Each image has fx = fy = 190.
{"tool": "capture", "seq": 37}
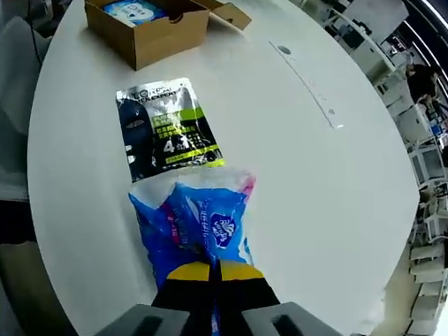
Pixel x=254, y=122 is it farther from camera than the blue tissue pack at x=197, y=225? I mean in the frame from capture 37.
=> yes
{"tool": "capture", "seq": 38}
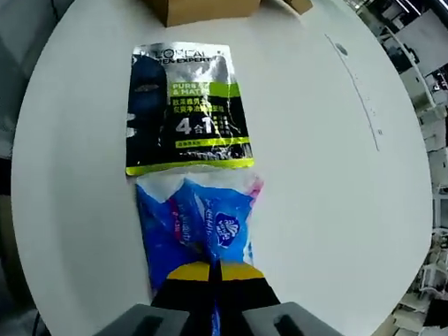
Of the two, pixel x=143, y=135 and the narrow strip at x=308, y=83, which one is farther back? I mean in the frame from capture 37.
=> narrow strip at x=308, y=83
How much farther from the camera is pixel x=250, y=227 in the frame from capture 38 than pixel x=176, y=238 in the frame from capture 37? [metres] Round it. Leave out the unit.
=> 0.07
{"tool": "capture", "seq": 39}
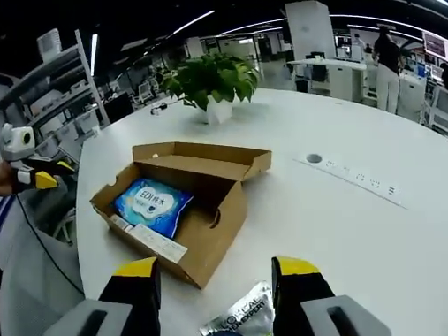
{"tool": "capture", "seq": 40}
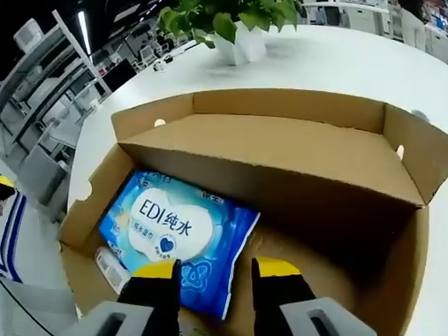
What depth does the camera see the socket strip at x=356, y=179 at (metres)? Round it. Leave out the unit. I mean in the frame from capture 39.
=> 0.33
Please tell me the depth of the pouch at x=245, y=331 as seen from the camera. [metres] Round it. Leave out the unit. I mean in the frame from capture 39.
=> 0.16
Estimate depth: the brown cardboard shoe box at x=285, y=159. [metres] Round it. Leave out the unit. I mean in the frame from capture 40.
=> 0.11
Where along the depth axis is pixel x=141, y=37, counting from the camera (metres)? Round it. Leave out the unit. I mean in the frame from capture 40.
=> 4.37
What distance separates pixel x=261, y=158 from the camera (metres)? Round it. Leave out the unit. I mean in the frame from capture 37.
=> 0.27
